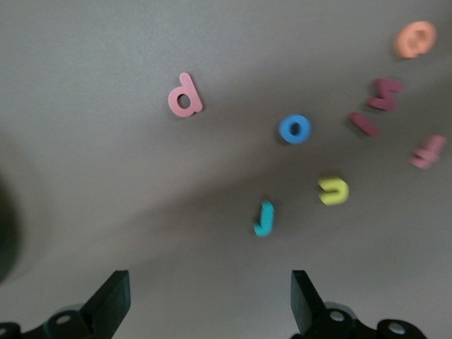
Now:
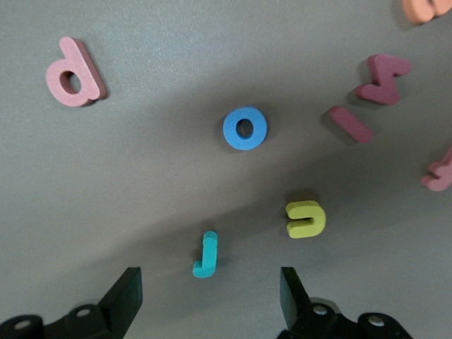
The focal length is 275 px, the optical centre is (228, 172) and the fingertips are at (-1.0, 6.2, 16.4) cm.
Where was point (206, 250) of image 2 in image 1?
[264, 213]
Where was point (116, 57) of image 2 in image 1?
[211, 83]
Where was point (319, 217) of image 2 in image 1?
[344, 190]
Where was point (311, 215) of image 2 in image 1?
[338, 188]
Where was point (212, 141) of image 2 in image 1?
[273, 138]
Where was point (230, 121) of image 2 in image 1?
[285, 125]
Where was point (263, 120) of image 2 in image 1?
[307, 123]
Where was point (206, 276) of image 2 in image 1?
[264, 233]
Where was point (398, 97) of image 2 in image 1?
[395, 106]
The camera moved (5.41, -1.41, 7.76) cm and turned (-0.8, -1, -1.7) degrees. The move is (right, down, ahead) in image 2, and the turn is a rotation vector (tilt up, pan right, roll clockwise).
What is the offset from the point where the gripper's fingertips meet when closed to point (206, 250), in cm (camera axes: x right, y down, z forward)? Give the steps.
Match in image 1: (264, 213)
Lens distortion: small
Corrected for the turn = (264, 213) rotated by (0.8, 1, 1.7) degrees = (268, 210)
Shift in x = 268 − 206 = 62 px
Pixels from centre = 268 − 228 = 40 px
Depth = (focal length × move right − pixels from centre × move ahead) ÷ shift = (275 × 5.41 − 40 × 7.76) ÷ 62 = (1487.75 − 310.4) ÷ 62 = 1177.35 ÷ 62 = 19.0 cm
Right of the camera = (x − centre x) × depth ÷ focal length = (206 − 228) × 19.0 ÷ 275 = -1.5 cm
Down from the camera = (y − centre y) × depth ÷ focal length = (250 − 172) × 19.0 ÷ 275 = 5.4 cm
From the fingertips = (right, down, depth) − fingertips = (-1.5, 5.4, 19.0) − (-1.0, 6.2, 16.4) = (-0.5, -0.8, 2.6) cm
Between the fingers? no
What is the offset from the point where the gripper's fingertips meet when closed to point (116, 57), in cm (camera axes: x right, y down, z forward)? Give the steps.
Match in image 1: (211, 83)
Lens distortion: small
Corrected for the turn = (211, 83) rotated by (0.8, 1, 1.7) degrees = (218, 78)
Shift in x = 218 − 116 = 102 px
Pixels from centre = 218 − 228 = -10 px
Depth = (focal length × move right − pixels from centre × move ahead) ÷ shift = (275 × 5.41 − (-10) × 7.76) ÷ 102 = (1487.75 − (-77.6)) ÷ 102 = 1565.35 ÷ 102 = 15.3 cm
Right of the camera = (x − centre x) × depth ÷ focal length = (116 − 228) × 15.3 ÷ 275 = -6.2 cm
Down from the camera = (y − centre y) × depth ÷ focal length = (57 − 172) × 15.3 ÷ 275 = -6.4 cm
From the fingertips = (right, down, depth) − fingertips = (-6.2, -6.4, 15.3) − (-1.0, 6.2, 16.4) = (-5.2, -12.6, -1.1) cm
Between the fingers? no
